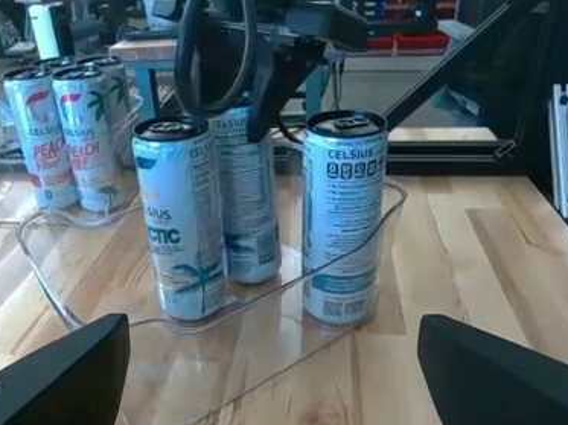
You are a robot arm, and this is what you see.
How far away along the pointing direction is the dark lid located at [332, 124] from the gripper fingertips? Answer in centimeters. -> 25.2 cm.
Report the horizontal and vertical correction that brings the gripper in line with the dark lid located at [332, 124]. Answer in centimeters. -> Right 5.5 cm, up 2.3 cm.
